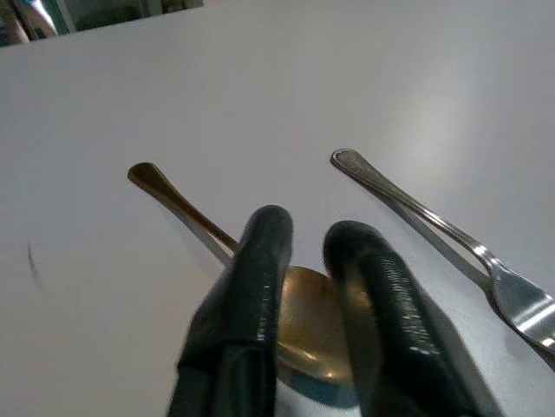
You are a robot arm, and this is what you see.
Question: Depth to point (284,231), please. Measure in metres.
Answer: 0.096m

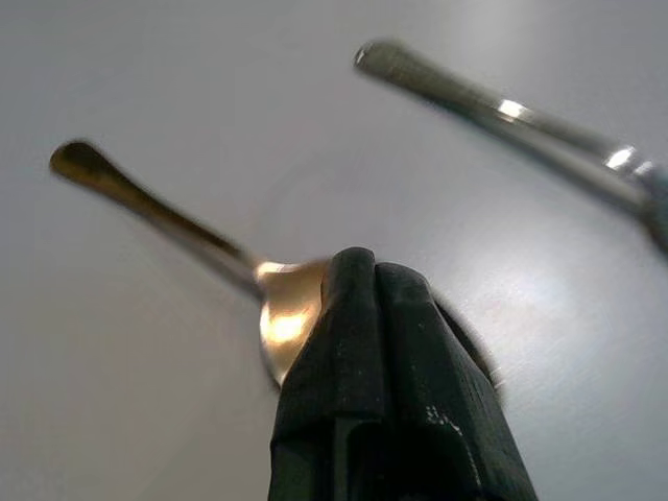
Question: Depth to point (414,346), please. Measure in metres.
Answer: 0.064m

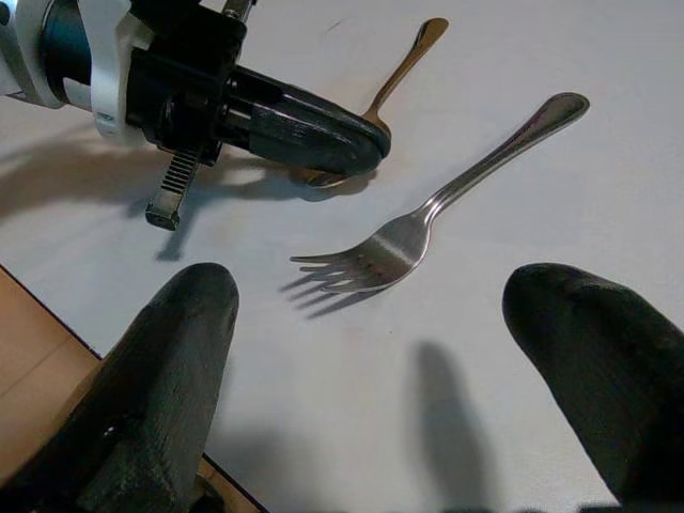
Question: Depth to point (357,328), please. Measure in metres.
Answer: 0.167m

